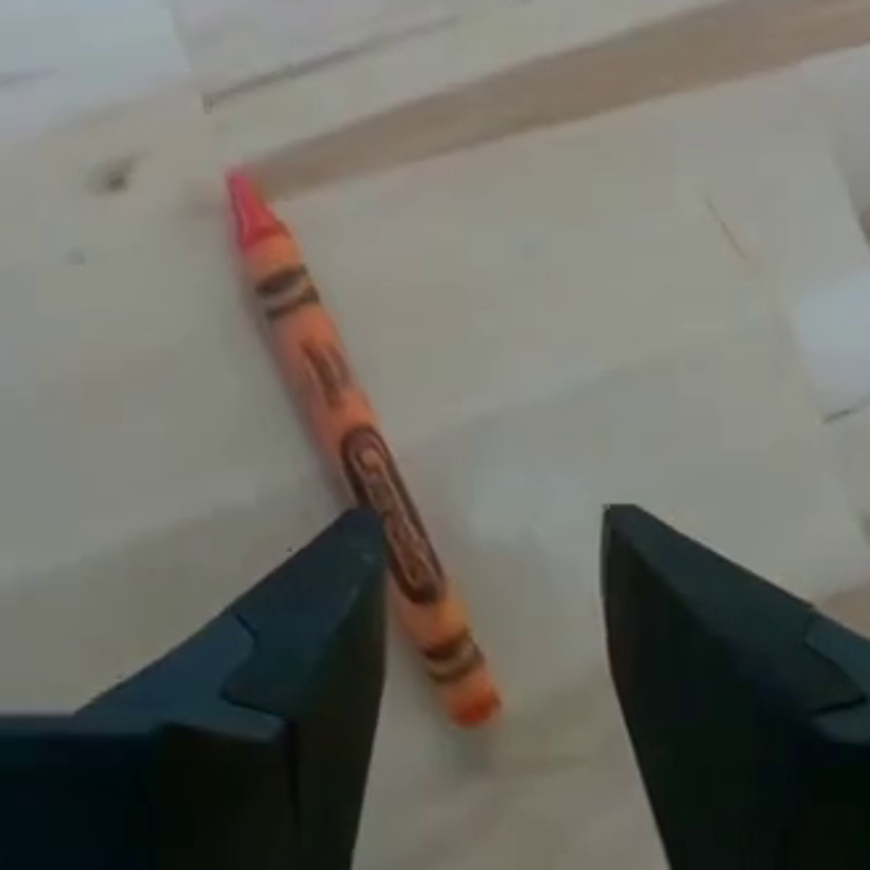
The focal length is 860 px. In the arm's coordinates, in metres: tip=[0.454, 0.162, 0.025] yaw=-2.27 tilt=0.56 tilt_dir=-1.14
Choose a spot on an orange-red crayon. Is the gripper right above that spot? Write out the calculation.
Orange-red crayon: pixel (332, 404)
Where the gripper would land: (443, 546)
Offset right in the picture ≈ -0.019 m
Offset up in the picture ≈ 0.022 m
Picture right, in the arm's axes = (cos(yaw), sin(yaw)) = (cos(-2.27), sin(-2.27)) = (-0.644, -0.765)
Picture up, in the arm's axes = (-sin(yaw), cos(yaw)) = (0.765, -0.644)
Move = offset right * picture right + offset up * picture up = -0.019 * (-0.644, -0.765) + 0.022 * (0.765, -0.644) = (0.029, 0.000) m
New position = tip + move = (0.454, 0.162) + (0.029, 0.000) = (0.483, 0.162) m
Length of the move = sqrt(0.029^2 + 0.000^2) = 0.029 m
Lined up (within 0.02 m)? 0.029 >= 0.02, so no
